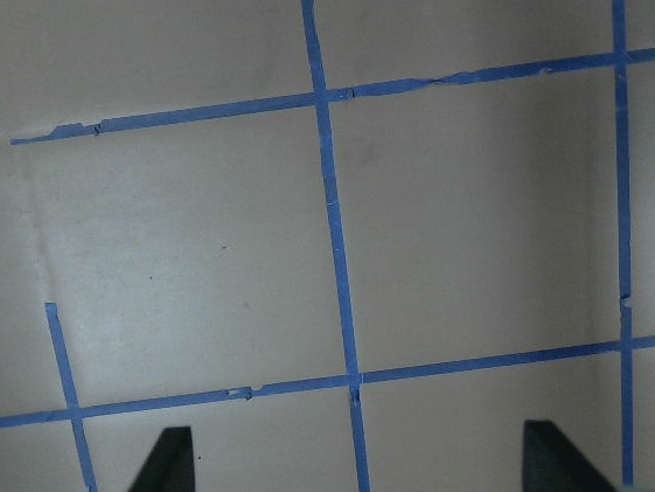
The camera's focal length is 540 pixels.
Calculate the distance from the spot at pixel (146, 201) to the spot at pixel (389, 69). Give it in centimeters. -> That's roughly 22.2 cm.
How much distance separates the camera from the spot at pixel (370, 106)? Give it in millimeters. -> I'd say 429 mm.
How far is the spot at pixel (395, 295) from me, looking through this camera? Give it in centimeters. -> Roughly 46.1 cm from the viewpoint.
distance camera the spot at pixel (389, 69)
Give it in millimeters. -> 423 mm or so.
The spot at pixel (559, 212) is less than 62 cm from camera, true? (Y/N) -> Y
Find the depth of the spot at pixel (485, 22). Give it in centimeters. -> It's 41.8 cm away.
